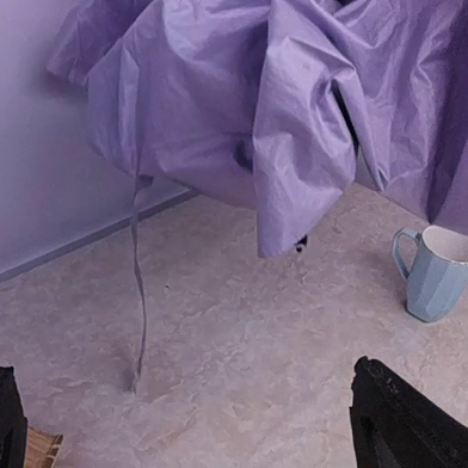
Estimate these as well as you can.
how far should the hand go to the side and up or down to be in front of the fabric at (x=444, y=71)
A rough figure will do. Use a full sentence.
The planar move that aligns the end effector with the fabric at (x=444, y=71) is 140 mm right and 57 mm up.
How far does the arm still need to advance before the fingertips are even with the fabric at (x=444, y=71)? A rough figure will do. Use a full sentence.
Moving straight along its axis, the tool tip reaches the level of the fabric at (x=444, y=71) after 134 mm.
